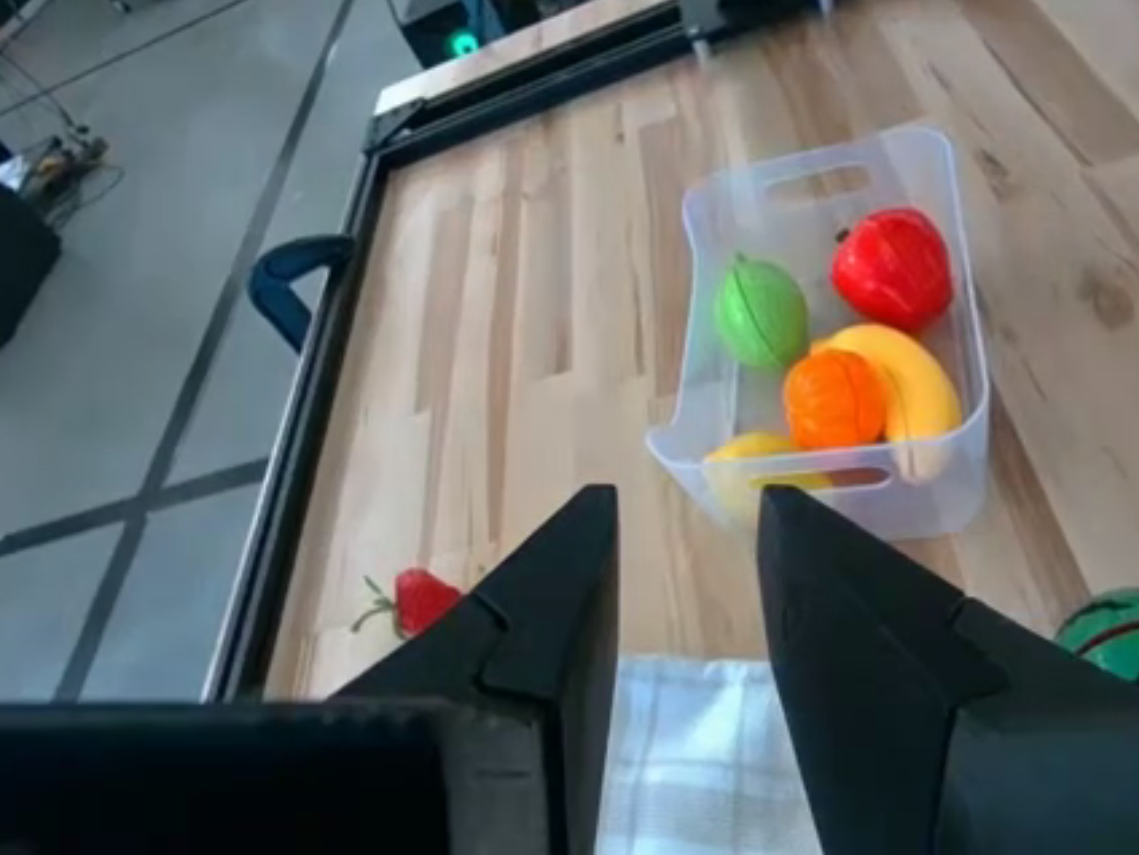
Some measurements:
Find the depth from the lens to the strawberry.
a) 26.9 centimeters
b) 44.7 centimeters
b
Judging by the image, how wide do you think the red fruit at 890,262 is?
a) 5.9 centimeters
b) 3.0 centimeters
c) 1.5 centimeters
a
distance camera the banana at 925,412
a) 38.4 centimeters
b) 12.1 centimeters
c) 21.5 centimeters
a
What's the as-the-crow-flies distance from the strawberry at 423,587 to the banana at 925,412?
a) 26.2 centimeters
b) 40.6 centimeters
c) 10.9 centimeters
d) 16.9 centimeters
a
